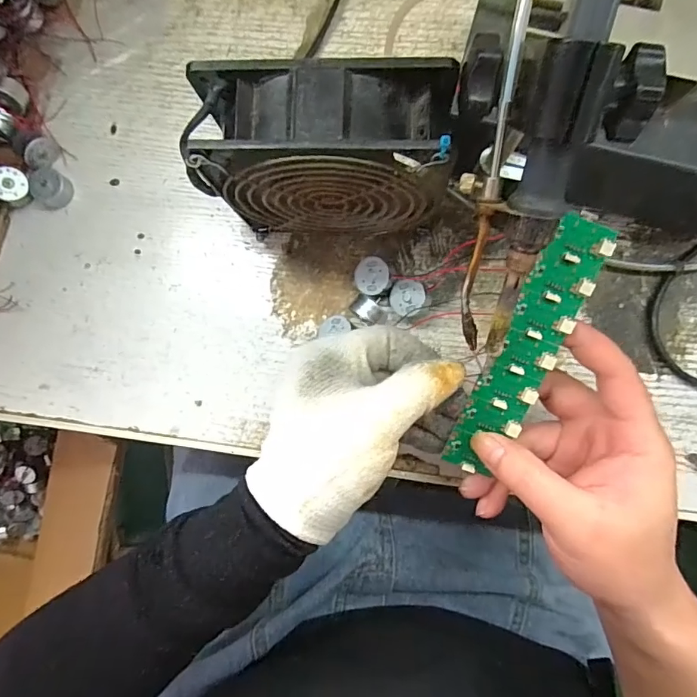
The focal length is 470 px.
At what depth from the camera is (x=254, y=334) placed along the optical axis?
0.315 m

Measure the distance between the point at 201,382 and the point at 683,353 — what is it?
314 mm

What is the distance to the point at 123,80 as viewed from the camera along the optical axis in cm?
33.1

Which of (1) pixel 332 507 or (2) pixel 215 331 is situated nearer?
(1) pixel 332 507

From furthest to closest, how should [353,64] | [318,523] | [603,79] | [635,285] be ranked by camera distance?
[635,285] > [318,523] > [353,64] > [603,79]

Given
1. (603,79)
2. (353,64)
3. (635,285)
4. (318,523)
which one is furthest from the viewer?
(635,285)

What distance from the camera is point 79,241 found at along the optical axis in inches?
12.77

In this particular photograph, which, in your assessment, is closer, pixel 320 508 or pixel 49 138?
pixel 320 508

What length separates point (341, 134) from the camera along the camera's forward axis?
0.199 meters

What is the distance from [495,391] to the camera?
242 mm

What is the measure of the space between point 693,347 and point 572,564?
0.563 feet

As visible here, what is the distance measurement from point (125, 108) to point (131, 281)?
12.4 centimetres

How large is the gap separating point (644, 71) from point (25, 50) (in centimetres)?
37.7

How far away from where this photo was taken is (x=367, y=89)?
20.3cm

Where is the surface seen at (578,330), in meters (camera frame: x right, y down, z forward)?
(0.114, -0.009, 0.231)

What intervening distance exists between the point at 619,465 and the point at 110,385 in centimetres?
30.7

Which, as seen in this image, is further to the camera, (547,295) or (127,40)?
(127,40)

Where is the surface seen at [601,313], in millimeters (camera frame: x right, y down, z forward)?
(164, -23, 302)

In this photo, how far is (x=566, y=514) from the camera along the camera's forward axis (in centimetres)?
21.3

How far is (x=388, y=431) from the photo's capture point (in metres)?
0.213

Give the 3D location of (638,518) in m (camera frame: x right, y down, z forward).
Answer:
(0.131, 0.077, 0.211)

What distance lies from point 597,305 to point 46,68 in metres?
0.409

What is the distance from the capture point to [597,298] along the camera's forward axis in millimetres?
303
